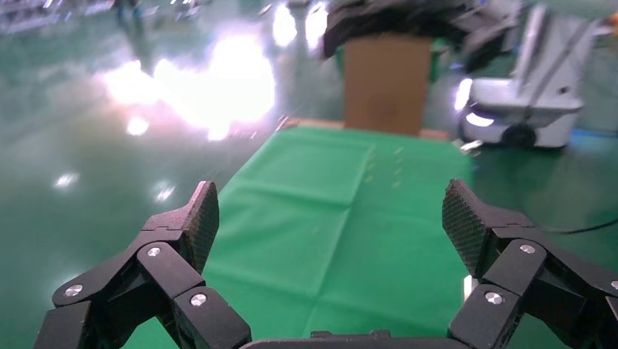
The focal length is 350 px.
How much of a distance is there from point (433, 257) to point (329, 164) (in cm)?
38.9

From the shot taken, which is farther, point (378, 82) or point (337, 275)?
point (378, 82)

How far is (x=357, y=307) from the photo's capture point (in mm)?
628

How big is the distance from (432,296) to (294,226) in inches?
12.39

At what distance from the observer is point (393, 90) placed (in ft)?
5.01

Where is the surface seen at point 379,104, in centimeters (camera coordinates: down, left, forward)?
(-31.4, -31.6, 157.6)

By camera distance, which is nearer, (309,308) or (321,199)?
(309,308)

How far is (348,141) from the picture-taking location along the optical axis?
3.621 feet

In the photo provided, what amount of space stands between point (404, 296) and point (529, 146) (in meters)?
2.02

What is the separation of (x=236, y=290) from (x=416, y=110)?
121.6cm

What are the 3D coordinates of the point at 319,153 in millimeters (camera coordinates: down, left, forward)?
(-64, -30, 1044)

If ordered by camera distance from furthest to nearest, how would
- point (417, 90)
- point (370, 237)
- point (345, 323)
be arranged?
point (417, 90) > point (370, 237) > point (345, 323)

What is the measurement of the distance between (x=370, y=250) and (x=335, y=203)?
0.16 metres

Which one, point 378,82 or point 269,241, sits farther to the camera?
point 378,82

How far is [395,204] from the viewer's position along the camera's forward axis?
869 millimetres

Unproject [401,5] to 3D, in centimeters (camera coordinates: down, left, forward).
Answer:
(-14.6, -8.0, 30.2)

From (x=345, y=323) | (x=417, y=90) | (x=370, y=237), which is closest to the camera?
(x=345, y=323)

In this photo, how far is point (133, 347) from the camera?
55.1cm

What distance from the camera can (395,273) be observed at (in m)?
0.70

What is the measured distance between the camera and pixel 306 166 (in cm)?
98.4

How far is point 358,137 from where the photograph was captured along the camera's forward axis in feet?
3.70

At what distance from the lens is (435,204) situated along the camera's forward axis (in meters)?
0.88

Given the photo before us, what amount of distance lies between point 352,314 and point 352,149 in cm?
55.3
